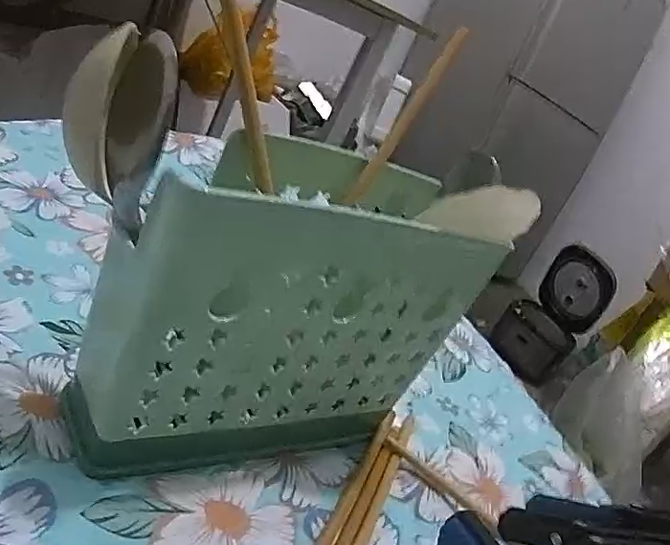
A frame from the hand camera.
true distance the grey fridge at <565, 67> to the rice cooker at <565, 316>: 3ft.
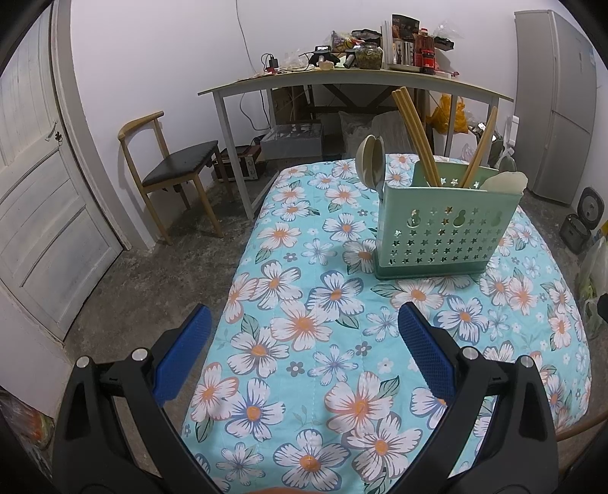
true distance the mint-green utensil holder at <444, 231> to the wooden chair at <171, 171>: 4ft.
